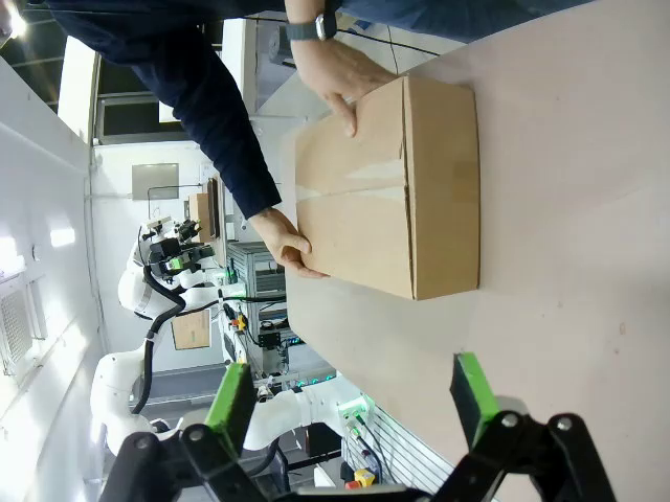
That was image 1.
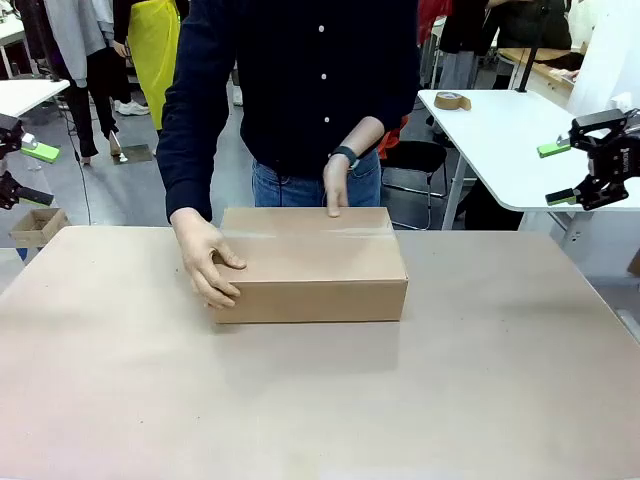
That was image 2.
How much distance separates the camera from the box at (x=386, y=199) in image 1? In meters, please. 0.410
